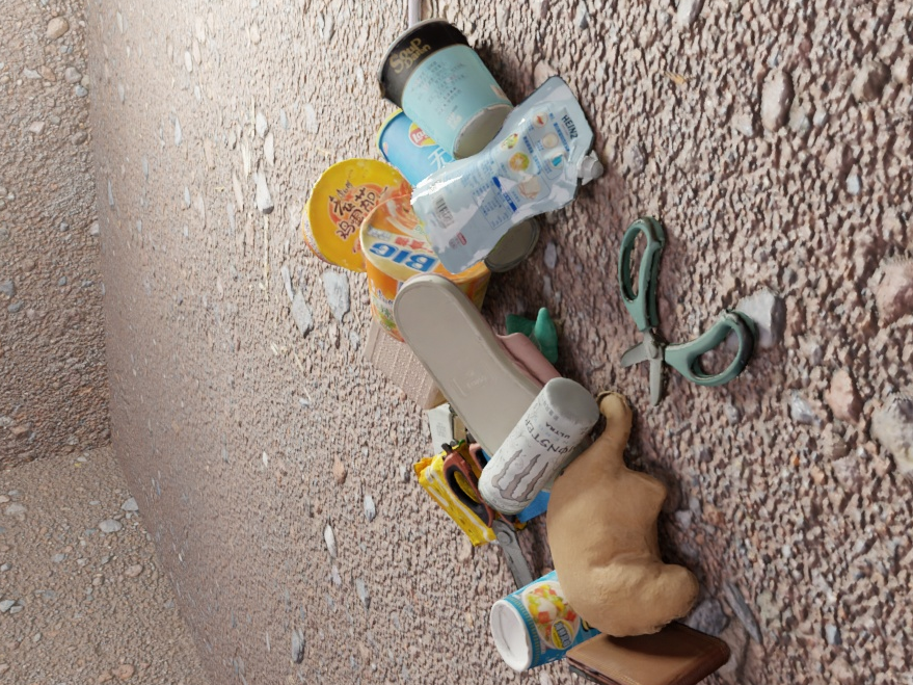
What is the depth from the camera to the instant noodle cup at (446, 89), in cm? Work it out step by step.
Opposite edges: (394, 40), (499, 131)
Real size parallel to the image plane ≈ 14.0 cm
Size in the image = √((499 − 394)² + (131 − 40)²) = 139 px
Focal length ≈ 950 px
Depth = focal length × real size ÷ size in the image = 950 × 14.0 ÷ 139 = 95.7 cm
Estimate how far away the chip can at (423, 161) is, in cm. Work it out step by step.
Opposite edges: (387, 118), (527, 258)
Real size parallel to the image plane ≈ 20.8 cm
Size in the image = √((527 − 387)² + (258 − 118)²) = 198 px
Depth = focal length × real size ÷ size in the image = 950 × 20.8 ÷ 198 = 99.8 cm
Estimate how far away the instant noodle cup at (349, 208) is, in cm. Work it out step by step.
Opposite edges: (377, 160), (321, 259)
Real size parallel to the image plane ≈ 14.2 cm
Size in the image = √((377 − 321)² + (259 − 160)²) = 114 px
Depth = focal length × real size ÷ size in the image = 950 × 14.2 ÷ 114 = 118.3 cm
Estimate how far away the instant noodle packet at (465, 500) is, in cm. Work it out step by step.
Opposite edges: (437, 454), (493, 540)
Real size parallel to the image plane ≈ 12.0 cm
Size in the image = √((493 − 437)² + (540 − 454)²) = 103 px
Depth = focal length × real size ÷ size in the image = 950 × 12.0 ÷ 103 = 110.7 cm
